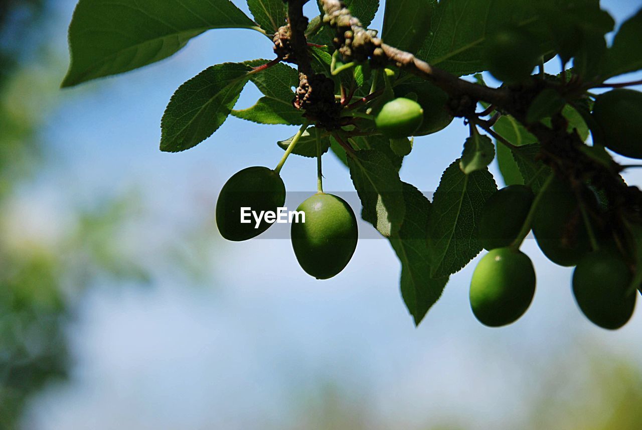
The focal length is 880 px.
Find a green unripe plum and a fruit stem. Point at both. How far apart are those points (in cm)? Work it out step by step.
Green unripe plum: pixel (562, 225), depth ≈ 24.4 cm
Fruit stem: pixel (531, 214), depth ≈ 25.0 cm
Difference in the image plane ≈ 0.8 cm
Depth difference = 25.0 - 24.4 = 0.6 cm
Total distance = √(difference in the image plane² + depth difference²) = √(0.8² + 0.6²) = 1.0 cm
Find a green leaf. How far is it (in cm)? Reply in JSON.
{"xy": [417, 256], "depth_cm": 31.2}
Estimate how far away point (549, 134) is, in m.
0.243
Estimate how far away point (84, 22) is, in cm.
27.0
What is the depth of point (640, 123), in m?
0.234
